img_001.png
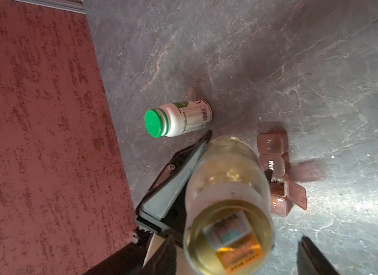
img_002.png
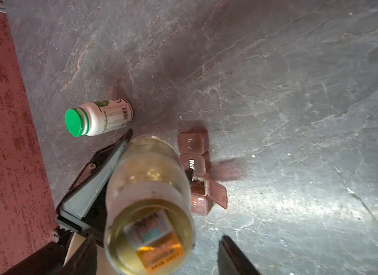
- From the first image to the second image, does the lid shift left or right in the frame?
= left
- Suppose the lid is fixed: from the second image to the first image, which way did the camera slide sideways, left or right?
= left
